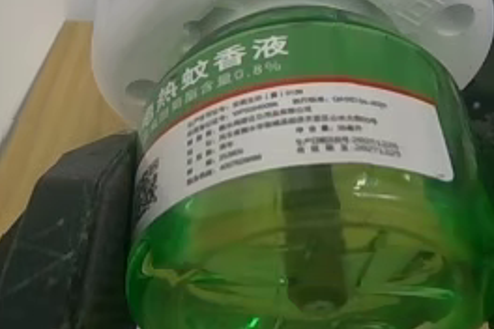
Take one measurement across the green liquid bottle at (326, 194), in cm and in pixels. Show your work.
Physical size: about 3.6 cm
Opposite edges: (137, 194), (487, 194)
Size in the image = 487 - 137 = 350 px
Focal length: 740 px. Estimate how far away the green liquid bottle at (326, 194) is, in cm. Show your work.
Depth = focal length * physical size / size in the image = 740 * 3.6 / 350 = 7.6 cm
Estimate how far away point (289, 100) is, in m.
0.073
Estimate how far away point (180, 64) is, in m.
0.087
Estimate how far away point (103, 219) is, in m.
0.072
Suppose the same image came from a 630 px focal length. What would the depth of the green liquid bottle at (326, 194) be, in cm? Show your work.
Depth = focal length * physical size / size in the image = 630 * 3.6 / 350 = 6.5 cm
